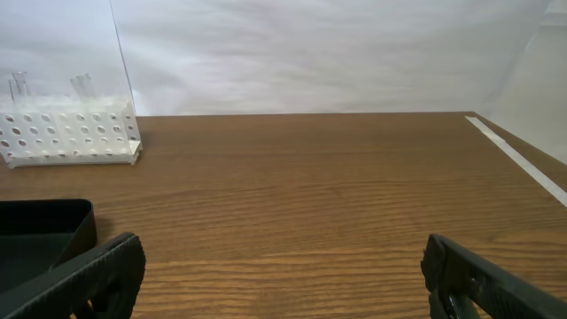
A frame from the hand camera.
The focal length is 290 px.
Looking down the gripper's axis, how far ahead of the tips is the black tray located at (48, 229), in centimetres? 17.0 cm
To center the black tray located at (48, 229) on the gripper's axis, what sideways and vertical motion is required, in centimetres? 26.6 cm left / 14.6 cm down
